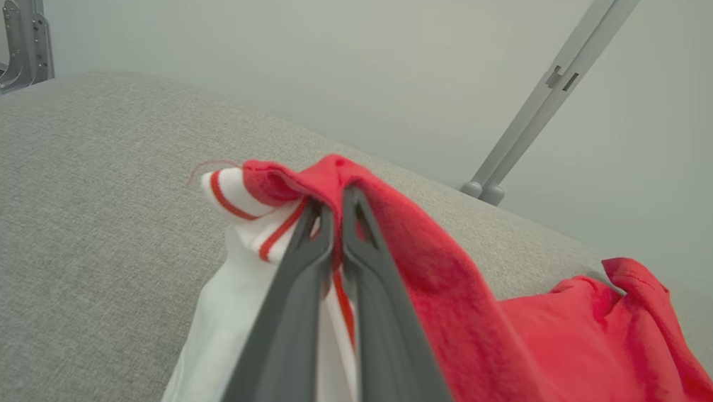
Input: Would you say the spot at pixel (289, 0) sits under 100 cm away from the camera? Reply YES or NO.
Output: YES
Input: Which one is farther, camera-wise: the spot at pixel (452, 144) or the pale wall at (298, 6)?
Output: the spot at pixel (452, 144)
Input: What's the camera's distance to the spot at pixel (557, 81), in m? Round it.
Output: I'd say 0.61 m.
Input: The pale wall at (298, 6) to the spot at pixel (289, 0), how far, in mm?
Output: Close to 17 mm.
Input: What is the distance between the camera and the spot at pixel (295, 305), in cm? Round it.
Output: Around 7 cm.
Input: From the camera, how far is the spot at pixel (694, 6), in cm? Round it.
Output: Maybe 53 cm.
